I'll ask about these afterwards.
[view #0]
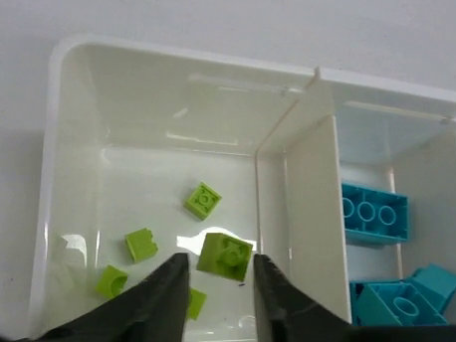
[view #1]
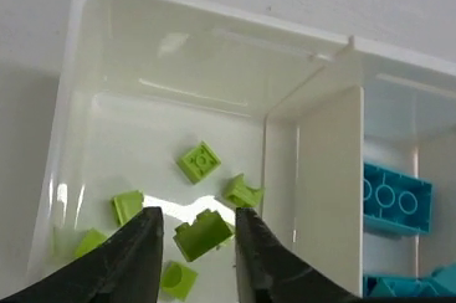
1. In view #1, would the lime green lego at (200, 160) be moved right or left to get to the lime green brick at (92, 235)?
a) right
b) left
b
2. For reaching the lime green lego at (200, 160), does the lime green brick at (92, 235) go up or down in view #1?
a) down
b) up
b
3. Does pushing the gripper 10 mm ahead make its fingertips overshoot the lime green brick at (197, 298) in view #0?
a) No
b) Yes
a
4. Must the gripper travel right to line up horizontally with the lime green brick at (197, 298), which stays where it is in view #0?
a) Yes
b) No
b
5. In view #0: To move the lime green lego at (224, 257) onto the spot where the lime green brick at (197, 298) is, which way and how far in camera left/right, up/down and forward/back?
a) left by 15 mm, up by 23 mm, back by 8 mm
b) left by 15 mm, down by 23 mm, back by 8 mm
b
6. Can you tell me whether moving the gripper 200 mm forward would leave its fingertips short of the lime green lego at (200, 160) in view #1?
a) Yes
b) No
b
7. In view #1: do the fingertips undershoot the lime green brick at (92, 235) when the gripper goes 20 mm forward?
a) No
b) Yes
b
